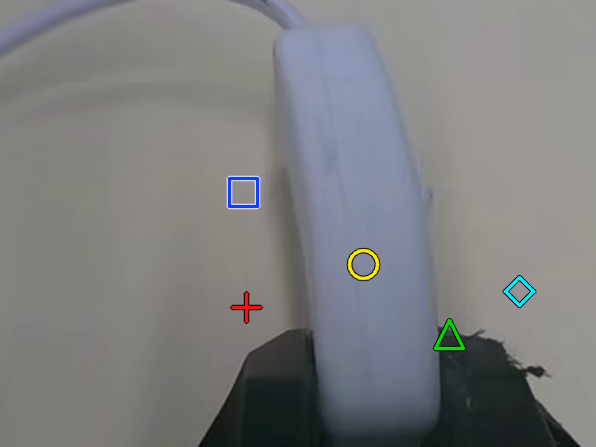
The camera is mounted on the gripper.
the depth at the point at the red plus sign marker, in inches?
4.6in
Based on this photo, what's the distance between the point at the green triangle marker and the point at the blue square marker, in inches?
2.2in
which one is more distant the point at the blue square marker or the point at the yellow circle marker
The point at the blue square marker
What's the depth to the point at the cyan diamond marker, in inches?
4.4in
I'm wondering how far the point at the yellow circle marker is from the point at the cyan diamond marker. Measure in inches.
1.8in
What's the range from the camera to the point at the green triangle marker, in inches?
3.2in
